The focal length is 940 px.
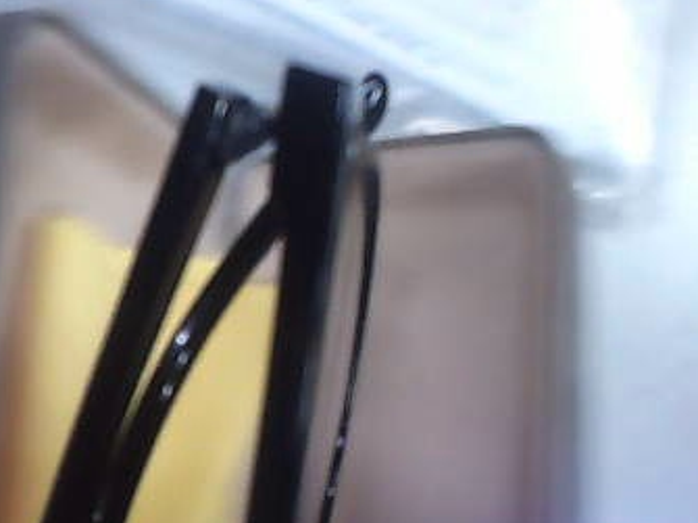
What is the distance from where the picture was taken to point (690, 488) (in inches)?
8.58

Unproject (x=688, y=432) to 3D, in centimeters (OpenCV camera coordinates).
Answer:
(7.8, 3.9, 22.0)

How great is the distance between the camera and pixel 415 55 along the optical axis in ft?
0.667

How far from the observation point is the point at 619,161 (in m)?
0.223

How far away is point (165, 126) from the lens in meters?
0.180

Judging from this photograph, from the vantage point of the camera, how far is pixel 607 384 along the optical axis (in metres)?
0.214

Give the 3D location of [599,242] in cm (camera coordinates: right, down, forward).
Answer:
(5.8, -0.4, 22.0)

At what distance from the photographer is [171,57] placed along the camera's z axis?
187 millimetres

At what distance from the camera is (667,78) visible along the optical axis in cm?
23.5

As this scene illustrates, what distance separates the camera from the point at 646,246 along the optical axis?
225 millimetres

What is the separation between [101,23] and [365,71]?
0.055 metres

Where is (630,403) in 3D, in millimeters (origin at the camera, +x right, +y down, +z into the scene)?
(64, 32, 215)

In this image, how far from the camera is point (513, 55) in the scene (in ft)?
0.699
